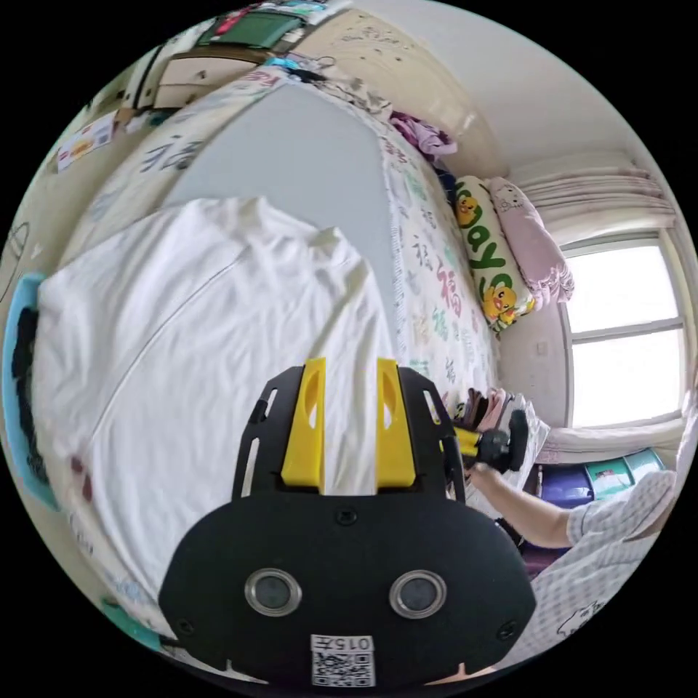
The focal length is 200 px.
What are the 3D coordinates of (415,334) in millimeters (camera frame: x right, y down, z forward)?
(150, -51, 462)

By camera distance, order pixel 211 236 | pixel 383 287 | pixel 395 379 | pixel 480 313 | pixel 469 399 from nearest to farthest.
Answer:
pixel 395 379 < pixel 211 236 < pixel 383 287 < pixel 469 399 < pixel 480 313

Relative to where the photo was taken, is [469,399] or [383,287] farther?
[469,399]

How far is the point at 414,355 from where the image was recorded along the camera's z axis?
1.471 feet

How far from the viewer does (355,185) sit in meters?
0.385

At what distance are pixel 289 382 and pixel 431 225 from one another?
2.747 feet

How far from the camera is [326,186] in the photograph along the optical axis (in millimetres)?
324

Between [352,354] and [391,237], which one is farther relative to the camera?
[391,237]

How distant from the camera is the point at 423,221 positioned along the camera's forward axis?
618mm

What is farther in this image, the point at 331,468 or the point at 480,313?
the point at 480,313

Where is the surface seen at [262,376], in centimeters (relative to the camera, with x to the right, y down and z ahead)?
(-10.1, 2.4, 22.0)

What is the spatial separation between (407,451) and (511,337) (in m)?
1.641

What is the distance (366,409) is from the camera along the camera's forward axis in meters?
0.315

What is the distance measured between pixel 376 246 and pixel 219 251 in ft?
1.021

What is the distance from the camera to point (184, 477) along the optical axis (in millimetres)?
145

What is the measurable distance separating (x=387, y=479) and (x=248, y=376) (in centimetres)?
19.6

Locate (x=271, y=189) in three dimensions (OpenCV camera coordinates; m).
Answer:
(-0.127, -0.265, 0.246)

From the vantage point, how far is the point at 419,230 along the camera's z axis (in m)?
0.575

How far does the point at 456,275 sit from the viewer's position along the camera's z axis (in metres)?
0.751

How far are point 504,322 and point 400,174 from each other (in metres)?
0.966

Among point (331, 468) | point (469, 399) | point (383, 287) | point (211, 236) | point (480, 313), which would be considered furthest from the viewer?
point (480, 313)

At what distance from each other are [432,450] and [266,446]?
0.207 ft

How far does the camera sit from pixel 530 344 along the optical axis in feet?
3.656
